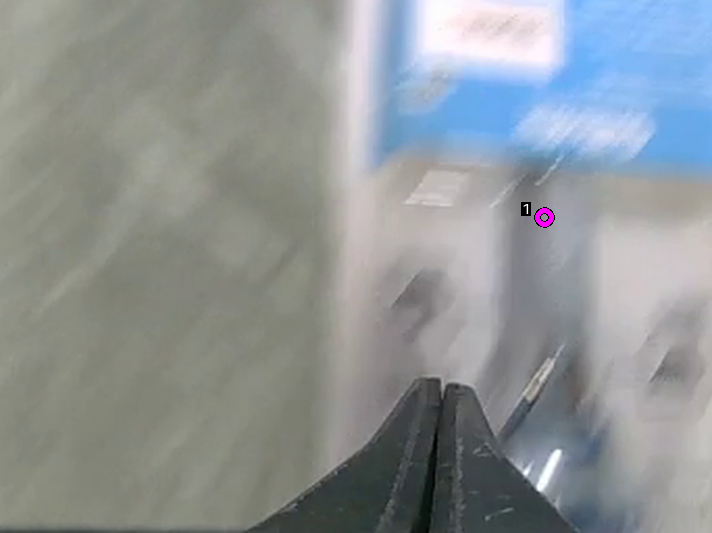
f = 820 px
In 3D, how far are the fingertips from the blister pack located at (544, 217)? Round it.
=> approx. 6 cm
